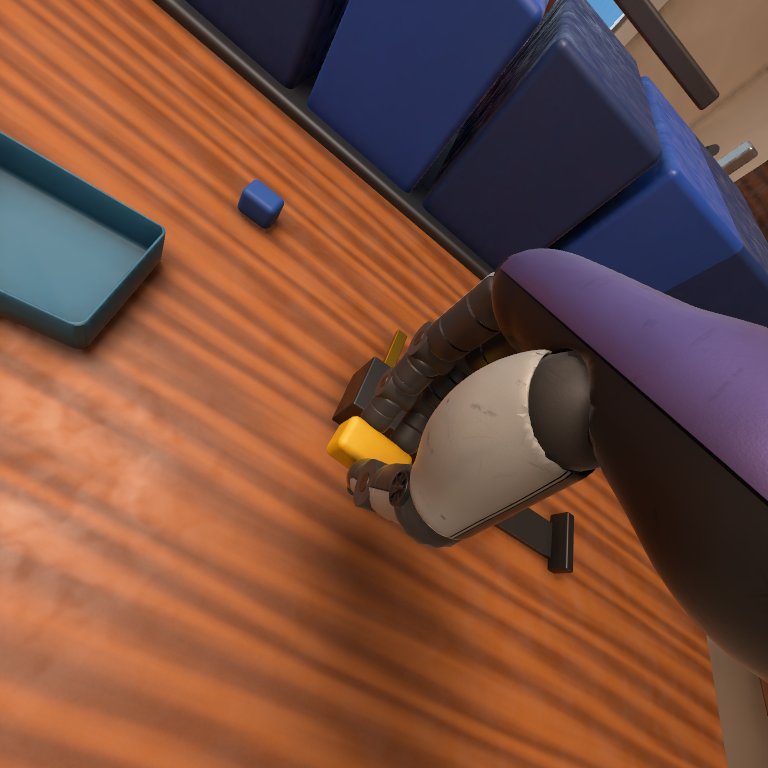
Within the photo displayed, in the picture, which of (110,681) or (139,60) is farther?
(139,60)

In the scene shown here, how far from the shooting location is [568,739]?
19.84 inches

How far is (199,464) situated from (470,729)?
0.415 metres

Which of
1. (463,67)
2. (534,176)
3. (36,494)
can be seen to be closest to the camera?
(36,494)

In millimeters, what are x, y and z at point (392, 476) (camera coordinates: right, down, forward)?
(4, 47, 204)

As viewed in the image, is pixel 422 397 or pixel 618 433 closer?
pixel 618 433

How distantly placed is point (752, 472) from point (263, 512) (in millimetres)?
411

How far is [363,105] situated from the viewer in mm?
678

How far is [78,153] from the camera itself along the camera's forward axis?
0.463 metres

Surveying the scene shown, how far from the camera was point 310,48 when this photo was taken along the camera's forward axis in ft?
2.173

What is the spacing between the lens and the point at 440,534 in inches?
6.53

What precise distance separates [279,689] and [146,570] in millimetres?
162

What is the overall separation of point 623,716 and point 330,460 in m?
0.564

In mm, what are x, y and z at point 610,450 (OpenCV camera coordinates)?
(58, 17, 101)

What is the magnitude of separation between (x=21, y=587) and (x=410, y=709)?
1.224 ft

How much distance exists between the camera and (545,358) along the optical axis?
5.29 inches

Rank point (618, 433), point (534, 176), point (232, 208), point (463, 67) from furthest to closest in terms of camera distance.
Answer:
1. point (534, 176)
2. point (463, 67)
3. point (232, 208)
4. point (618, 433)

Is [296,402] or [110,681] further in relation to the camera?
[296,402]

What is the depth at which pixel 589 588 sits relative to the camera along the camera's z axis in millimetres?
635

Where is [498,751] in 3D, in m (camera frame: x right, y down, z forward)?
(0.129, 0.414, 0.449)

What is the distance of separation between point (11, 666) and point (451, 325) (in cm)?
38.8

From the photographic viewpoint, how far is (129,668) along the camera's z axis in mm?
315

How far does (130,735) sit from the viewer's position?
0.987 feet
